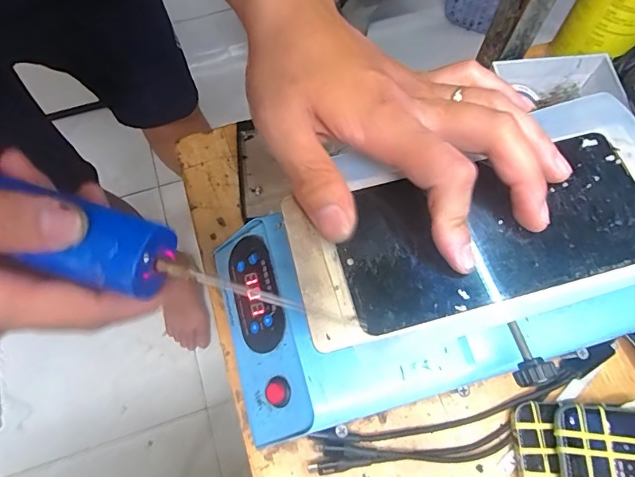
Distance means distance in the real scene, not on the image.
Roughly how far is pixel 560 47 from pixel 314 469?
420 millimetres

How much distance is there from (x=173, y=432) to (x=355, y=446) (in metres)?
0.774

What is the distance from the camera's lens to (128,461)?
89.7 centimetres

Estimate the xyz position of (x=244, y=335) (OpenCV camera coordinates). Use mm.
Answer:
(-46, 62, 275)

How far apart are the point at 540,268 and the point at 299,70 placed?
0.146 meters

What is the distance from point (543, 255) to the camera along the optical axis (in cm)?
20.4

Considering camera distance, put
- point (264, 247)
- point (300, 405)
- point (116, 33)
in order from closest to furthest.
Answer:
point (300, 405) < point (264, 247) < point (116, 33)

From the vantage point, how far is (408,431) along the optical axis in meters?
0.298

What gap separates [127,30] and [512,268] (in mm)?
600

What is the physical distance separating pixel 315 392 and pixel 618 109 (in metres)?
0.230

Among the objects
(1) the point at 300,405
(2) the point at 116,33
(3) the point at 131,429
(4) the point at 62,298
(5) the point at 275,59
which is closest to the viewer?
(4) the point at 62,298

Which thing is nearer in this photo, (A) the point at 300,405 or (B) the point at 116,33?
(A) the point at 300,405

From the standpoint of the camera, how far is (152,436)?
0.921 meters

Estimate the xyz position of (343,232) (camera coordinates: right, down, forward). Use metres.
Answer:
(0.012, -0.003, 0.203)

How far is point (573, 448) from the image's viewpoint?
0.269 meters

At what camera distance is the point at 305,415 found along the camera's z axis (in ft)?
0.776

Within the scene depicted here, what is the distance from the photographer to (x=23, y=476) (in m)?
0.873

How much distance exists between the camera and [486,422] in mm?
299

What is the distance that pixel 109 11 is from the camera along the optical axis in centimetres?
56.8

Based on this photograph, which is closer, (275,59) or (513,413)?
(275,59)

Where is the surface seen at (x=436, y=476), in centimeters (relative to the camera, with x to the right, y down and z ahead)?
(7.9, 15.9, 28.6)

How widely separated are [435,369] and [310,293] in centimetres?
9.0

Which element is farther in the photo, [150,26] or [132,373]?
[132,373]
